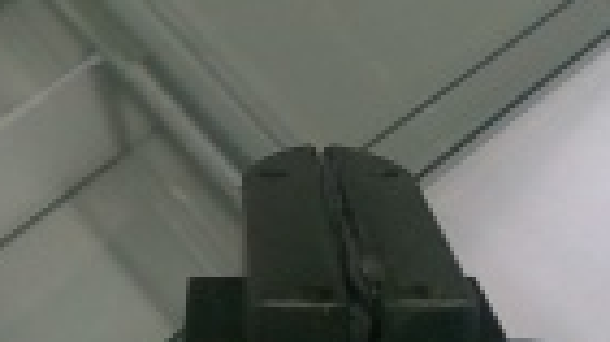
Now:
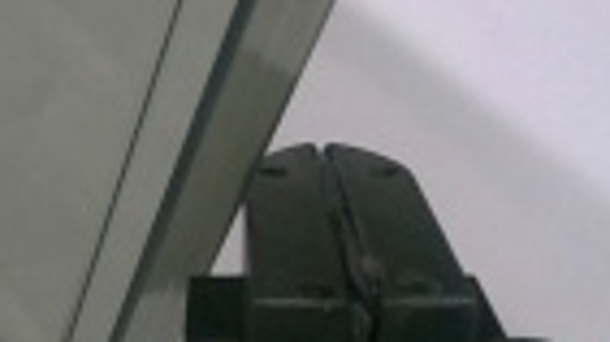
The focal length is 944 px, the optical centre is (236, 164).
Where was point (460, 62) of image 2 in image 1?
out of view
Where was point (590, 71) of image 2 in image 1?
out of view
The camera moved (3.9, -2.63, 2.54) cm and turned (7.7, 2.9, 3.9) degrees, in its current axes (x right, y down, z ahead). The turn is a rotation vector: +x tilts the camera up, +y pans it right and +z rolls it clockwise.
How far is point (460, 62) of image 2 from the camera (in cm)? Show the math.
In image 1: out of view, so can't triangulate
Depth by eye ≈ 22.5 cm
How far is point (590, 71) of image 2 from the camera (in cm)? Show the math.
In image 1: out of view, so can't triangulate
Depth by eye ≈ 22.4 cm
